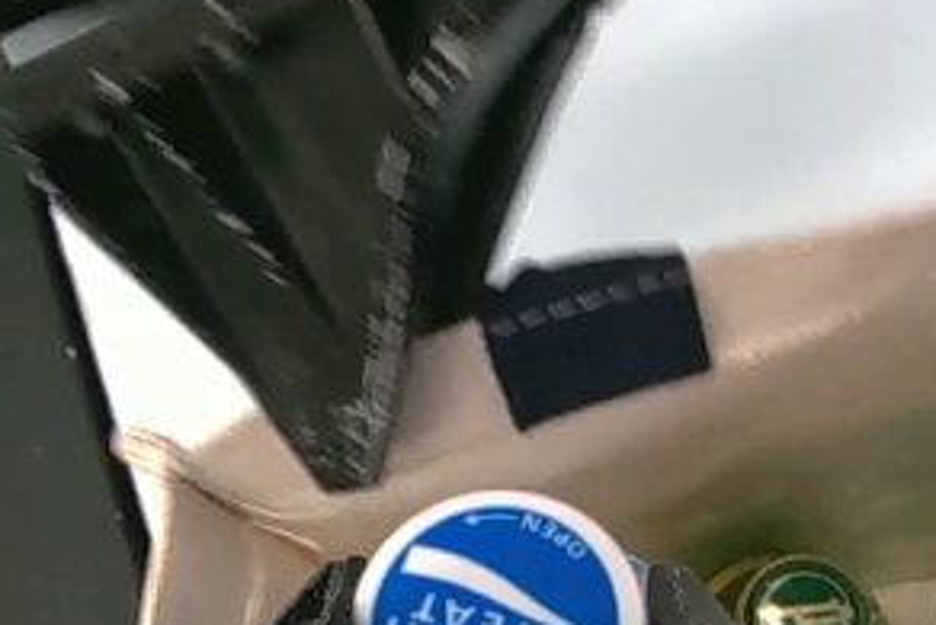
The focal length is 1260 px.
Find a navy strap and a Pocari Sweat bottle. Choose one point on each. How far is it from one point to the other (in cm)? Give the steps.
Navy strap: pixel (585, 334), depth ≈ 21.5 cm
Pocari Sweat bottle: pixel (498, 613), depth ≈ 12.8 cm
Offset across the image ≈ 3.8 cm
Depth offset = 21.5 - 12.8 = 8.7 cm
Distance = sqrt(offset across the image^2 + depth offset^2) = sqrt(3.8^2 + 8.7^2) = 9.5 cm
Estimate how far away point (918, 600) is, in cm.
42.8
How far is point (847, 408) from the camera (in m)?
0.285
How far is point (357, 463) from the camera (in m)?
0.209
